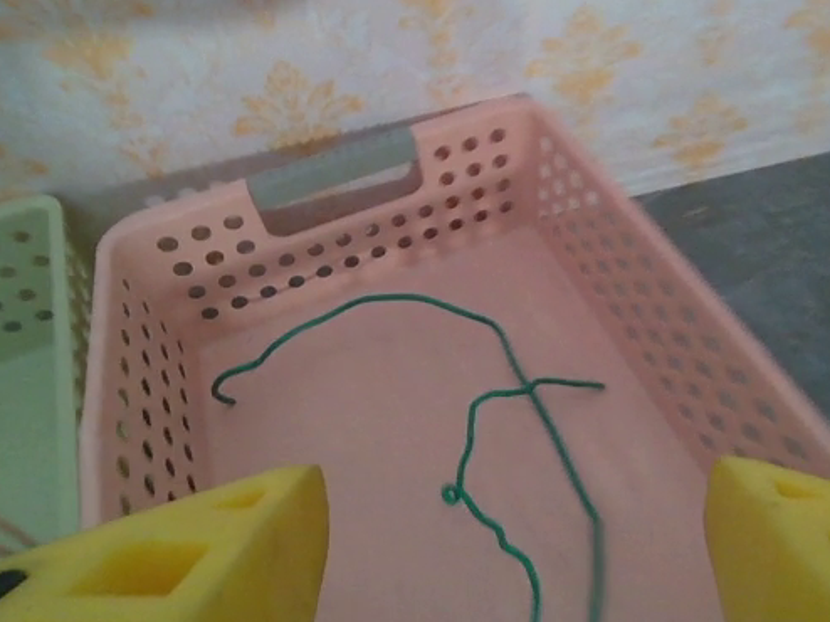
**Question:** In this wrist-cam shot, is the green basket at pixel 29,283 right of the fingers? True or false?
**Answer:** False.

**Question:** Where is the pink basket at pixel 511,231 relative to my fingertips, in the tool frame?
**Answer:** Left by 0.1 cm; down by 8.4 cm; forward by 26.8 cm.

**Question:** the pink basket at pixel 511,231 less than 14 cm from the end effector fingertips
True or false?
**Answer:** False.

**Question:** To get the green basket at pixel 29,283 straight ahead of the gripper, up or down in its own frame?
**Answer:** Down.

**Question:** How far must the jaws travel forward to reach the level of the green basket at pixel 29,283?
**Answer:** 20.5 cm.

